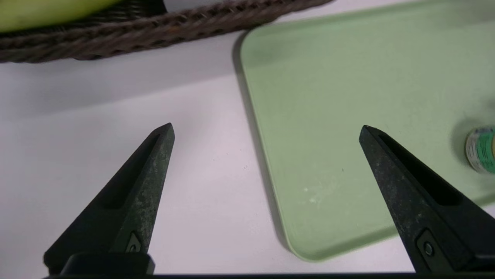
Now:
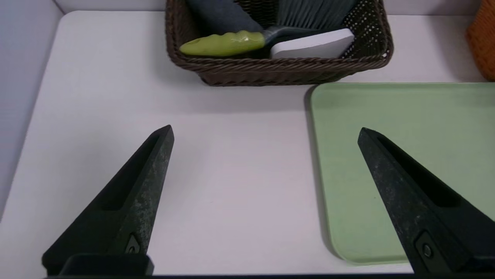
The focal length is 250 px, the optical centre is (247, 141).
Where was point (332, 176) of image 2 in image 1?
[280, 160]
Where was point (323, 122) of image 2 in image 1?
[262, 87]
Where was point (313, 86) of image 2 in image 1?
[243, 33]
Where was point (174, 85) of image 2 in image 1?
[32, 66]
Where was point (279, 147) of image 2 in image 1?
[206, 134]
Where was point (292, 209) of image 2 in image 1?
[236, 211]
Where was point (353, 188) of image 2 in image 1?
[306, 169]
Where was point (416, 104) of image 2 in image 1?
[379, 38]
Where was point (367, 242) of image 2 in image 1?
[326, 230]
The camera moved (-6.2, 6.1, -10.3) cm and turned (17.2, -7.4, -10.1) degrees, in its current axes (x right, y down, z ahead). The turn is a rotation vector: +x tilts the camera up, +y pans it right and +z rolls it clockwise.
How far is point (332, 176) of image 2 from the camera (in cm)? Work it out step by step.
In image 1: (280, 160)
Lens distortion: small
With the camera's turn undone = (280, 160) rotated by (-17.2, 7.4, 10.1) degrees = (306, 250)
Shift in y = 250 - 176 = 74 px
Pixels from centre = 250 - 141 = 109 px
Depth = (focal length * move down - pixels from centre * move ahead) / shift = (250 * 6.1 - 109 * (-10.3)) / 74 = (1525 - (-1122.7)) / 74 = 2647.7 / 74 = 35.8 cm
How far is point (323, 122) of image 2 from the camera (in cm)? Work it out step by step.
In image 1: (262, 87)
Lens distortion: small
With the camera's turn undone = (262, 87) rotated by (-17.2, 7.4, 10.1) degrees = (297, 169)
Shift in y = 169 - 122 = 47 px
Pixels from centre = 169 - 141 = 28 px
Depth = (focal length * move down - pixels from centre * move ahead) / shift = (250 * 6.1 - 28 * (-10.3)) / 47 = (1525 - (-288.4)) / 47 = 1813.4 / 47 = 38.6 cm
